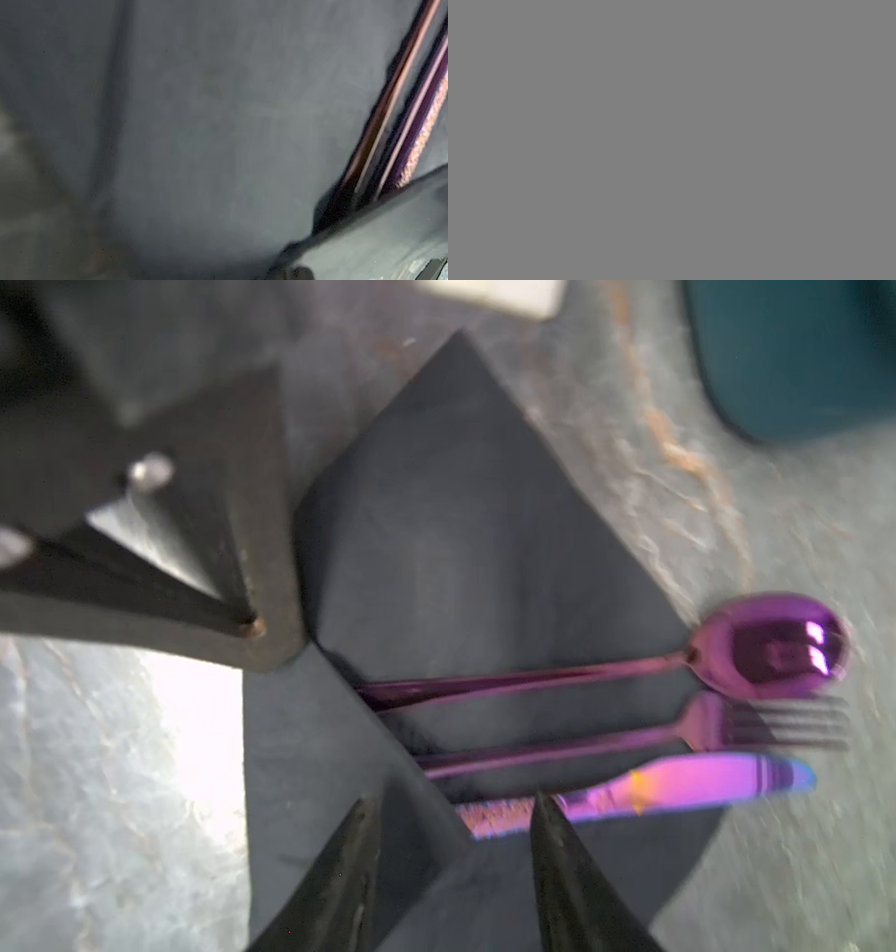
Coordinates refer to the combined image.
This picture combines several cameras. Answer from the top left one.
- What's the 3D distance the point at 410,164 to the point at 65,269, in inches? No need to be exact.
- ~4 in.
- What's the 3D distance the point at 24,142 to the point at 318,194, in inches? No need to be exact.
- ~3 in.
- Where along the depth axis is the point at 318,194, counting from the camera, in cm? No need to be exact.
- ~10 cm.
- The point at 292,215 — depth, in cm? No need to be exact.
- ~9 cm.
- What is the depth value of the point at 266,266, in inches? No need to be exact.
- ~4 in.
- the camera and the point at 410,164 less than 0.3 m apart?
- Yes.
